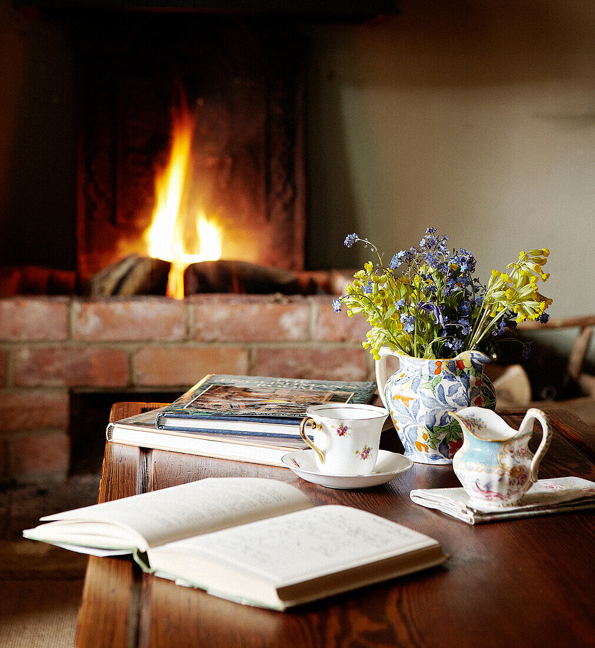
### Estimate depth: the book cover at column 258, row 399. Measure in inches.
50.9in.

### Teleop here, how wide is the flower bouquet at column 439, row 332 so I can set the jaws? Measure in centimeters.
23.8cm.

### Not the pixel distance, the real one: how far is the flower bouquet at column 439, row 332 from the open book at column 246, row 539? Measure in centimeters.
40.2cm.

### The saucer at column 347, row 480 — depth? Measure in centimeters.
107.8cm.

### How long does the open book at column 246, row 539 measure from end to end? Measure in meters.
0.361m.

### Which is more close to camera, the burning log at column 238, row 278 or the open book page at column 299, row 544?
The open book page.

